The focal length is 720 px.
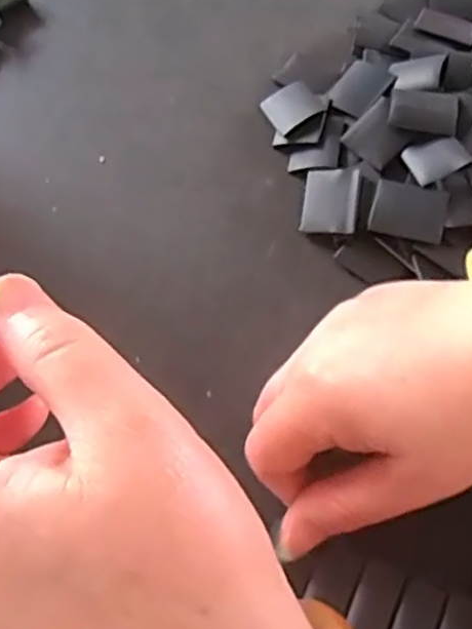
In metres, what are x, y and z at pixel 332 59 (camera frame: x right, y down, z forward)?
(0.054, -0.141, 0.383)

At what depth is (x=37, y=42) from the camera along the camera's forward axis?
39.7cm

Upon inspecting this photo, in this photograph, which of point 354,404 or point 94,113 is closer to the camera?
point 354,404

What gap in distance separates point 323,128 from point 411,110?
43 mm

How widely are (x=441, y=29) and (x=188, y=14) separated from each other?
144 millimetres

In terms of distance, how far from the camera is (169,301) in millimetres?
327

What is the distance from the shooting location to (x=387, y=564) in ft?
0.90

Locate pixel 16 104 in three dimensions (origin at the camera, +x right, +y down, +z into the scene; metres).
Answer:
(-0.120, -0.115, 0.380)

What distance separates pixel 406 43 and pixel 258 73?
8.1 centimetres

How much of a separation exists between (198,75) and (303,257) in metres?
0.13

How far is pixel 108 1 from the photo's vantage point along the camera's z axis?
408mm

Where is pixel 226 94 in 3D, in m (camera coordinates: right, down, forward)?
(-0.005, -0.118, 0.376)

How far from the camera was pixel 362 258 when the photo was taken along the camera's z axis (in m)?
0.33

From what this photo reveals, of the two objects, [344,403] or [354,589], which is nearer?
[344,403]

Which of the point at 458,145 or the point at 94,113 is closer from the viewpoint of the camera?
the point at 458,145

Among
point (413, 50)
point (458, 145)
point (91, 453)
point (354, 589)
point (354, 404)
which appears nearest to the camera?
point (91, 453)

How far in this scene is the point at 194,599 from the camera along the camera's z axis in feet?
0.53

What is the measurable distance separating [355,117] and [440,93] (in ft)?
0.14

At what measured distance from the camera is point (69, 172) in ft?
1.18

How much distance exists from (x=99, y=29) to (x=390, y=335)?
265mm

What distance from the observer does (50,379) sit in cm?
17.3

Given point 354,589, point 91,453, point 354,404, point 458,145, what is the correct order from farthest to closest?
point 458,145, point 354,589, point 354,404, point 91,453

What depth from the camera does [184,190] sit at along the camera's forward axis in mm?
352
